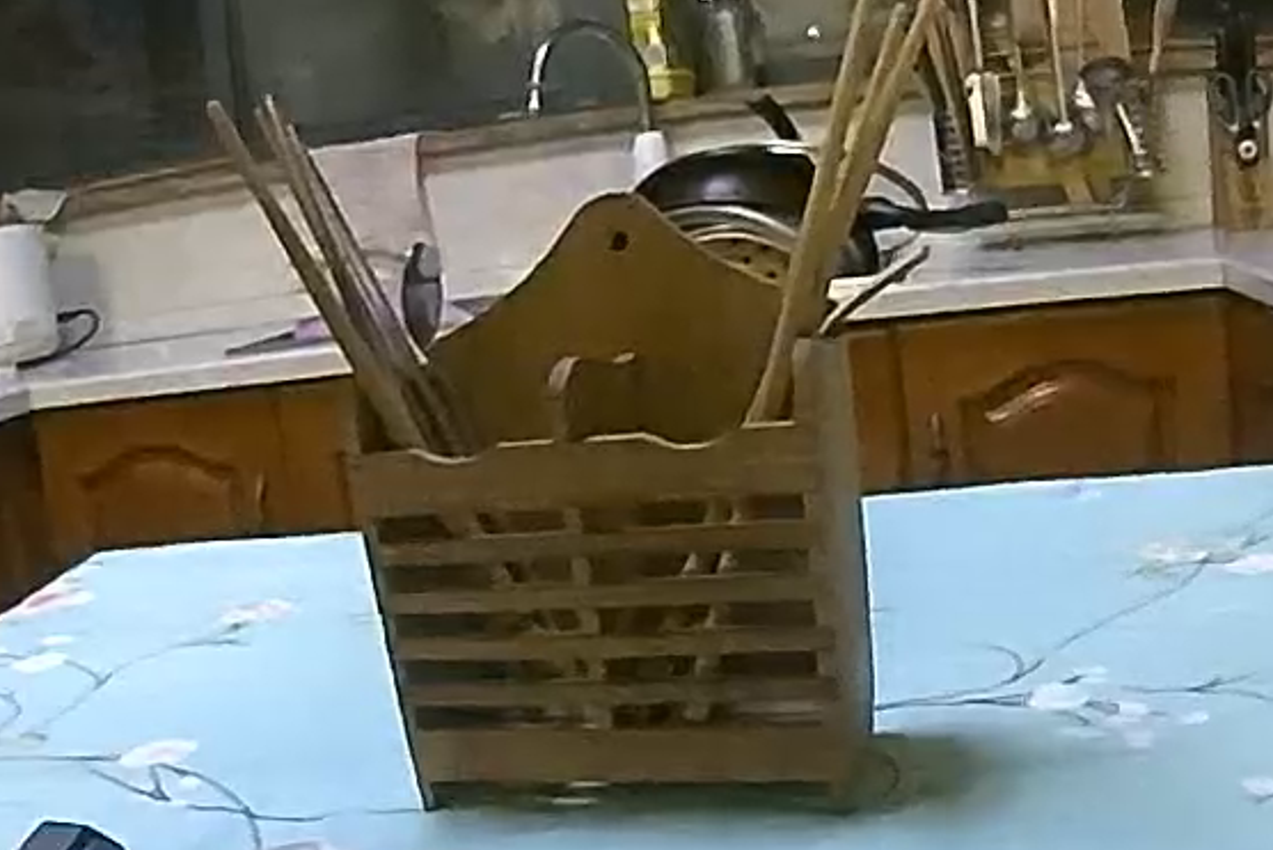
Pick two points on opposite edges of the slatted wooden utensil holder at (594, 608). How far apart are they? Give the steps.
True size ≈ 14.2 cm
Opposite edges: (381, 614), (862, 566)
Size in the image = √((862 - 381)² + (614 - 566)²) = 483 px
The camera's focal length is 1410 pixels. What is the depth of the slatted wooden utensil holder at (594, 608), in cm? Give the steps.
Depth = focal length × true size / size in the image = 1410 × 14.2 / 483 = 41.5 cm
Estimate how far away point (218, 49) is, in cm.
207.0
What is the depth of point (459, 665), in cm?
40.7
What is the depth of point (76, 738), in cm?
49.0
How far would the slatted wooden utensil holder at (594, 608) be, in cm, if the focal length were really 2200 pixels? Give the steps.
Depth = focal length × true size / size in the image = 2200 × 14.2 / 483 = 64.7 cm
